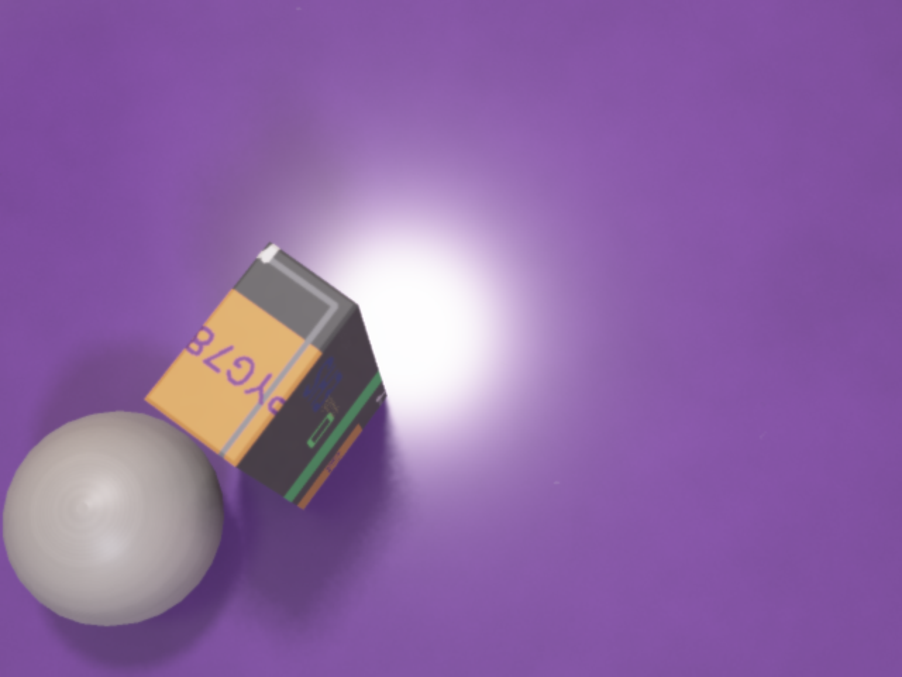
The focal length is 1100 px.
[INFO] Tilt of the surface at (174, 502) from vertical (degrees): 42
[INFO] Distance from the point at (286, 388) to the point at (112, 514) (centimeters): 7.4
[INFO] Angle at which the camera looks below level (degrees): 76
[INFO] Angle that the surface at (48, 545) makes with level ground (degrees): 24
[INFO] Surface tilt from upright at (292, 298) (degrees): 90
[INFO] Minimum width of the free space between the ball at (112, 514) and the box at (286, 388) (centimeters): 0.5
